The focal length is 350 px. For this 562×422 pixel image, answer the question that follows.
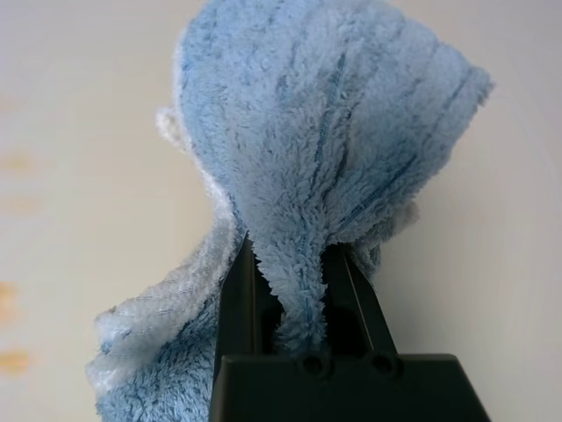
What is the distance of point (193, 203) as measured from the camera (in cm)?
22.1

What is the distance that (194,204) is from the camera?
0.724ft
